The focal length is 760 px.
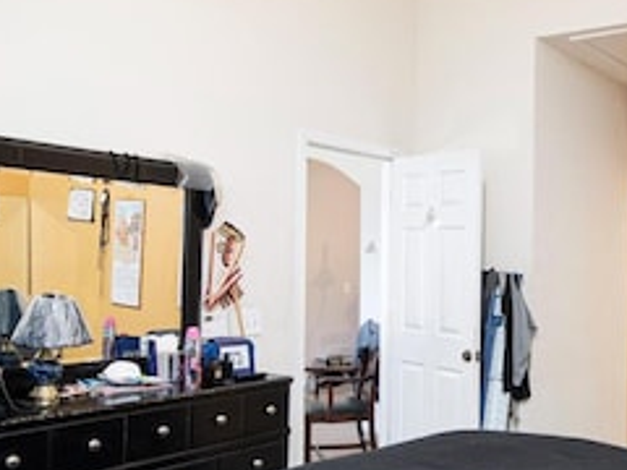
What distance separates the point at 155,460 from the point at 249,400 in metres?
0.46

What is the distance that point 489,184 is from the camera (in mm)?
4164

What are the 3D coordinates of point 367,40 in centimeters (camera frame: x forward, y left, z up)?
(433, -33, 107)

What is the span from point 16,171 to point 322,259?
3478mm

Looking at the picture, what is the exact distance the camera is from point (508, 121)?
4.11 meters

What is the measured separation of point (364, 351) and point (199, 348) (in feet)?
7.28

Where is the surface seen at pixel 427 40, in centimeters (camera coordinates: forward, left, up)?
(453, -70, 115)

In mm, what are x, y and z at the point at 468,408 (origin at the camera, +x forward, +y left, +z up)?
(3913, -830, -917)

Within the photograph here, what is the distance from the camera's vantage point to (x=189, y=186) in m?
3.56

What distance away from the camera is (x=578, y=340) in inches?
170

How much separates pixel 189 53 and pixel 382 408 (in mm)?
2189

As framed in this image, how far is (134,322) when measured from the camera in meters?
3.41

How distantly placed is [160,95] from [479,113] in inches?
67.5

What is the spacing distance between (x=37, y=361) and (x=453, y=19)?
9.26 ft

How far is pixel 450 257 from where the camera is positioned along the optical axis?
13.4 ft

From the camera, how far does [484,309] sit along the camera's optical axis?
13.1ft

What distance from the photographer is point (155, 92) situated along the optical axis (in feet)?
11.5

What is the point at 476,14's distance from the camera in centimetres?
429
